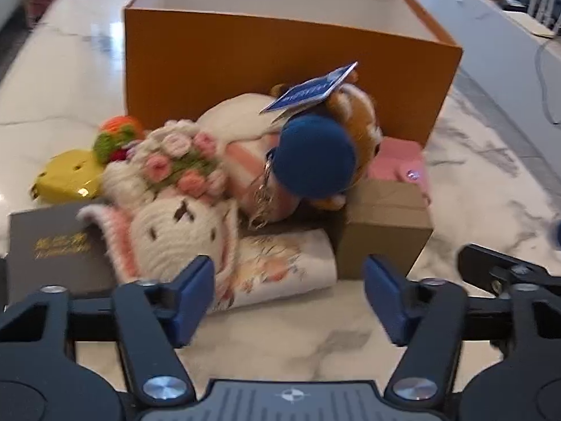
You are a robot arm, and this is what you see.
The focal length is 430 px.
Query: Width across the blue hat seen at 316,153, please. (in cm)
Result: Approximately 4 cm
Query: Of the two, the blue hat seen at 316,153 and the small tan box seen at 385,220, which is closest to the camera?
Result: The blue hat
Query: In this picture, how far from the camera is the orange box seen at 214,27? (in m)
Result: Approximately 0.32 m
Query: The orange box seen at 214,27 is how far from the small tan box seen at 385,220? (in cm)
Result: Approximately 20 cm
